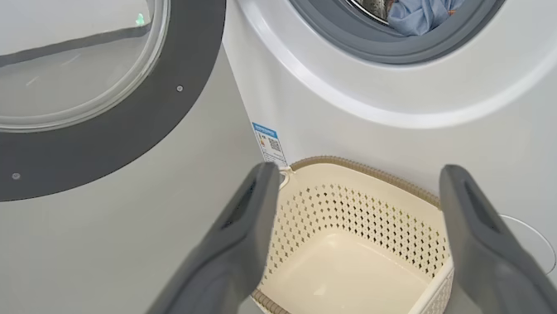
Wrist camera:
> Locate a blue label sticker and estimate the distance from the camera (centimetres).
<268, 143>, 76.0 cm
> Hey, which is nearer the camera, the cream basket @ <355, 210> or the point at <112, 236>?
the cream basket @ <355, 210>
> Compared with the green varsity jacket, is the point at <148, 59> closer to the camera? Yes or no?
no green varsity jacket in view
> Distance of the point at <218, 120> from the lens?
106.6 cm
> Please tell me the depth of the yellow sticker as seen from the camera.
no yellow sticker in this image
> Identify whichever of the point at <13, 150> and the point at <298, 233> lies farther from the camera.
the point at <298, 233>
